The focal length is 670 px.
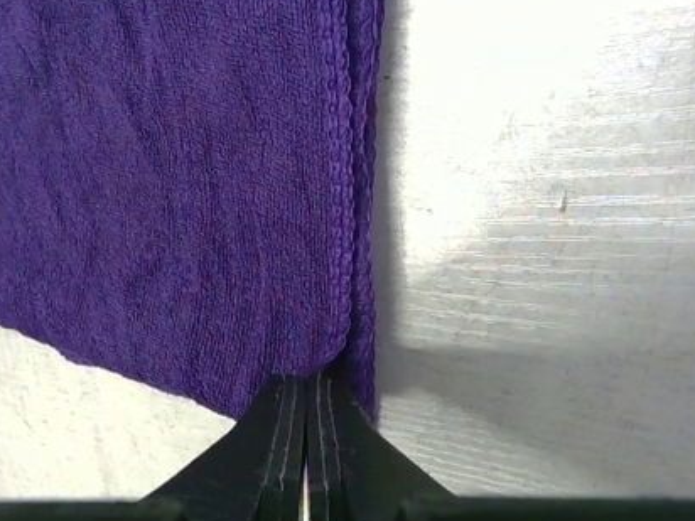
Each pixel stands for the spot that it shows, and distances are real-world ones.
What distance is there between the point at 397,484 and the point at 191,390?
10.6 centimetres

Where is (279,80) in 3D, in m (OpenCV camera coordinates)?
(-0.014, -0.037, 0.140)

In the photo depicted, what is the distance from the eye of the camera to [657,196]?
121 millimetres

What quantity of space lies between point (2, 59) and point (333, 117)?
106 millimetres

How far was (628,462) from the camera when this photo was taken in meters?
0.14

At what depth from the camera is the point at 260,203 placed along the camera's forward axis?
151mm

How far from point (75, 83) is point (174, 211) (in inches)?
1.72

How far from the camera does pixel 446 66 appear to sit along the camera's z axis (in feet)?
0.43

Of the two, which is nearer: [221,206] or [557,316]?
[557,316]

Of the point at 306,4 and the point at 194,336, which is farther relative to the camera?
the point at 194,336

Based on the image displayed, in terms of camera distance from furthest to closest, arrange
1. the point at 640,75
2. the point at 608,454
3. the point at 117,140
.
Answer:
the point at 117,140 > the point at 608,454 > the point at 640,75

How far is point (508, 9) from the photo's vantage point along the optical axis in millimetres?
124

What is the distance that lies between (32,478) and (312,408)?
19.9 centimetres

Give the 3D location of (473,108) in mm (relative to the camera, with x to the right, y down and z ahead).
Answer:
(24, -29, 132)

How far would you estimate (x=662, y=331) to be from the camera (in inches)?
4.97

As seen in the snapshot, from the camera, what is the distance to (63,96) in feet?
0.57

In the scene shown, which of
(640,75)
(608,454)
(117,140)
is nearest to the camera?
(640,75)

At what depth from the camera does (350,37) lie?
133 mm

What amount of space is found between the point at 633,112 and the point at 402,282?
5.8 cm

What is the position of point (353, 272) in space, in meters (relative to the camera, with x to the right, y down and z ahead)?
(0.001, 0.003, 0.146)

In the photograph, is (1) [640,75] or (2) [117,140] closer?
(1) [640,75]

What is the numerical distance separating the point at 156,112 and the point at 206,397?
0.07 m

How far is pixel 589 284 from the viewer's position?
13.1cm
